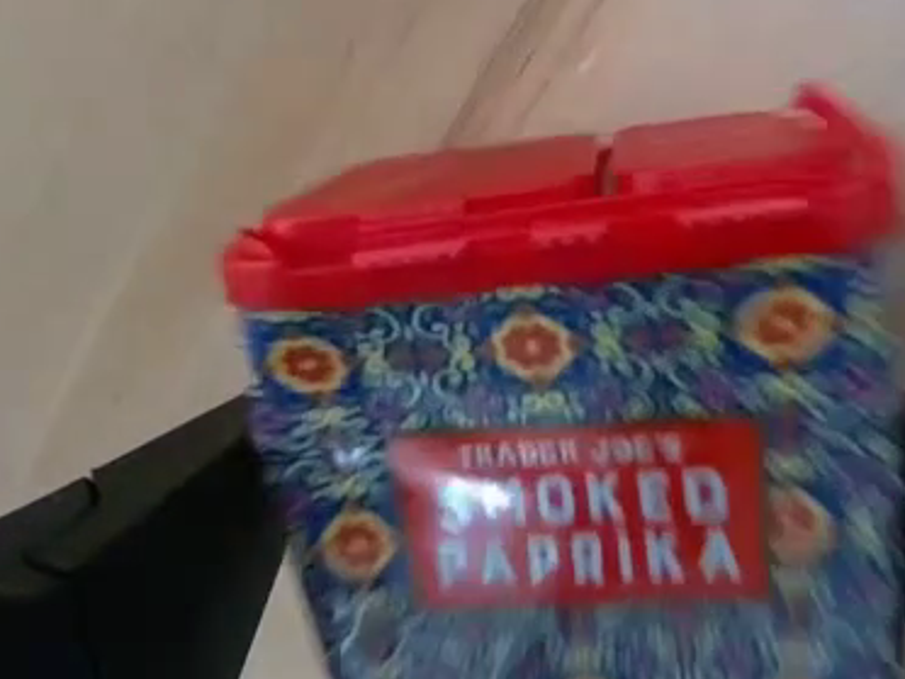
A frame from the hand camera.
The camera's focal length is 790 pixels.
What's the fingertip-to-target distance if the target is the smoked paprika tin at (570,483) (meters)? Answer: approx 0.032 meters
